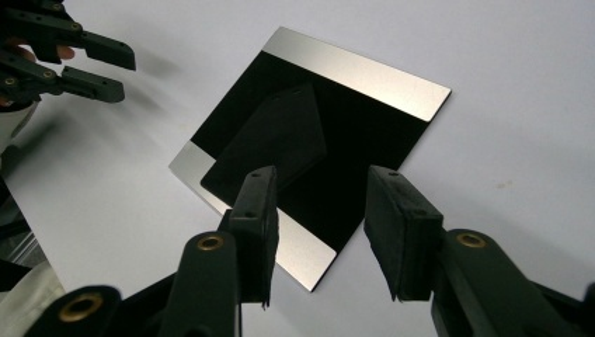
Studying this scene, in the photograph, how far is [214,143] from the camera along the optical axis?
247 millimetres

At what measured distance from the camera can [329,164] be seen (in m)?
0.208

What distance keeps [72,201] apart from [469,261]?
1.069ft

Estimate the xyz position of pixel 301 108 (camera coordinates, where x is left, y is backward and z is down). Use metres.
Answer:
(-0.003, -0.231, -0.045)

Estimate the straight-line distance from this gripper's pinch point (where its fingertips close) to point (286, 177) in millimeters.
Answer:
104

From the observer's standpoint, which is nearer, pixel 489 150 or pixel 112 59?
pixel 489 150

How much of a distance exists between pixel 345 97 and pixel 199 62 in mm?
155

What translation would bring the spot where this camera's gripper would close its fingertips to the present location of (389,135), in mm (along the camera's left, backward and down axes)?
(-52, -90, -28)

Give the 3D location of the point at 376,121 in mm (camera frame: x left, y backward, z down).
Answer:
(-54, -208, -32)

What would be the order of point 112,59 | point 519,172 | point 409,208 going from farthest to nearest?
point 112,59 > point 519,172 > point 409,208

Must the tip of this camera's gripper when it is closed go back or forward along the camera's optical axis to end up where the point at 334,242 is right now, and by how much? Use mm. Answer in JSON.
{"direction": "forward", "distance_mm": 76}

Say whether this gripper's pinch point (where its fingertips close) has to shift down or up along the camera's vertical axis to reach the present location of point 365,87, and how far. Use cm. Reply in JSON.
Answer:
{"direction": "up", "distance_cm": 6.5}

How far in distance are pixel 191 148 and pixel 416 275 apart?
0.221 m

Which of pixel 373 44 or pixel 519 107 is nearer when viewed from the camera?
pixel 519 107

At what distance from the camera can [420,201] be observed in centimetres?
7.7

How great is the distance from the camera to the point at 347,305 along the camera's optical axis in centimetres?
17.7

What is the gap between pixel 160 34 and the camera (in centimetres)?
32.8

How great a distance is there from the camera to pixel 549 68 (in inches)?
7.44

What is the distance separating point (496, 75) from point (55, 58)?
358mm

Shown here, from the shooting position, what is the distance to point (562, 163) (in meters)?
0.169

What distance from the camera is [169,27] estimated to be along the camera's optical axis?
0.328 metres

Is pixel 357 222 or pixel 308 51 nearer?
pixel 357 222

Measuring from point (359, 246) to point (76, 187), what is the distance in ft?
0.871

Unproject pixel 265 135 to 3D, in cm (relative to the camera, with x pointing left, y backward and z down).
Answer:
(2.4, -23.3, -2.5)

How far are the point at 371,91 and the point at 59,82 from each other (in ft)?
0.761

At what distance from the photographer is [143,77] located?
1.017ft

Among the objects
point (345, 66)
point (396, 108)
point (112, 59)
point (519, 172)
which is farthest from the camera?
point (112, 59)
